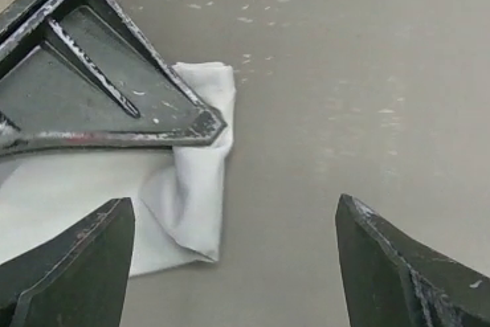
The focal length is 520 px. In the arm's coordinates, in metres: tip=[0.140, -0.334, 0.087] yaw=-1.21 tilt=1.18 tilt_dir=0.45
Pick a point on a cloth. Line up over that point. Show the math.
Cloth: pixel (5, 209)
Spot straight below the gripper: (271, 240)
Offset right in the picture ~ -0.125 m
Offset up in the picture ~ 0.017 m
Picture right, in the arm's axes = (cos(yaw), sin(yaw)) = (cos(-1.21), sin(-1.21)) = (0.353, -0.936)
Picture up, in the arm's axes = (-sin(yaw), cos(yaw)) = (0.936, 0.353)
Move = offset right * picture right + offset up * picture up = -0.125 * (0.353, -0.936) + 0.017 * (0.936, 0.353) = (-0.028, 0.123) m
New position = tip + move = (0.140, -0.334) + (-0.028, 0.123) = (0.112, -0.211) m
Length of the move = sqrt((-0.028)**2 + 0.123**2) = 0.126 m
Lined up already (within 0.02 m)? 0.126 >= 0.02, so no
